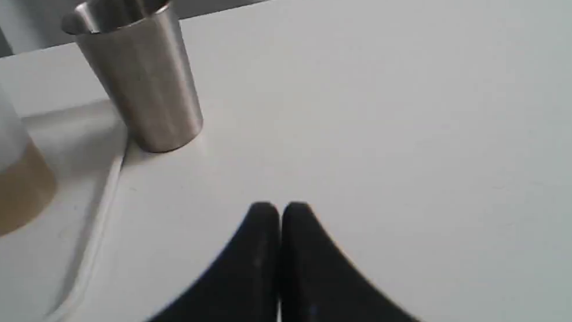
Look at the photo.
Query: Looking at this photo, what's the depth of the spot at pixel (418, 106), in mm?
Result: It's roughly 432 millimetres from the lens.
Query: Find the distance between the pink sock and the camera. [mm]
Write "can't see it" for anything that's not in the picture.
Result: can't see it
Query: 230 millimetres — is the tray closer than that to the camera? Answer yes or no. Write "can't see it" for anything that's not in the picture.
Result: no
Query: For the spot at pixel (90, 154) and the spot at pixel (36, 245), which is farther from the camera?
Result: My answer is the spot at pixel (90, 154).
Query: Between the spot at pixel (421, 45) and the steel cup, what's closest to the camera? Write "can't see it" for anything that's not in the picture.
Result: Pretty sure it's the steel cup.
